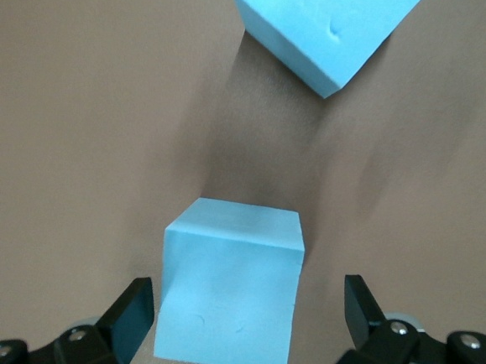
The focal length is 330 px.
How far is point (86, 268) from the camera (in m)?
0.201
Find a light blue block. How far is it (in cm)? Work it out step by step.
Location: (233, 255)
Edges: (162, 275), (296, 293)
Apparent span = sqrt((296 - 162)^2 + (293 - 275)^2) = 135 px
True span ≈ 5.7 cm
Depth = focal length * true span / apparent span = 330 * 5.7 / 135 = 13.9 cm
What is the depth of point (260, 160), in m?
0.189
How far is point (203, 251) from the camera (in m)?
0.136
